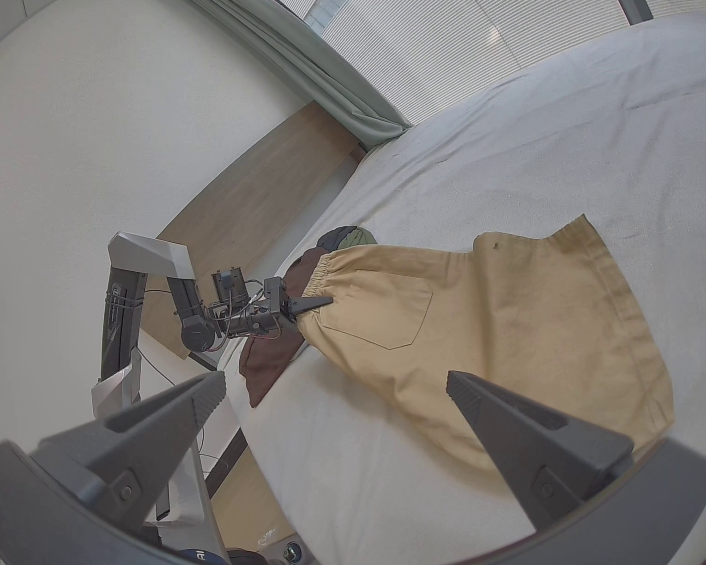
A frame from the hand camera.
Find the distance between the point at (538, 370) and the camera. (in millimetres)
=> Roughly 193 mm from the viewpoint.
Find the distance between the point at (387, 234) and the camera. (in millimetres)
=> Roughly 575 mm from the viewpoint.
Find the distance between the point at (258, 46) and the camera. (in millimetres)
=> Roughly 881 mm from the viewpoint.
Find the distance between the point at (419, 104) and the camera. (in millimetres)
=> Roughly 1099 mm from the viewpoint.
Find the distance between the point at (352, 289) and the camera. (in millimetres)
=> Roughly 374 mm from the viewpoint.
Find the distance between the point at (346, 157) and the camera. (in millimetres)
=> Roughly 1319 mm from the viewpoint.
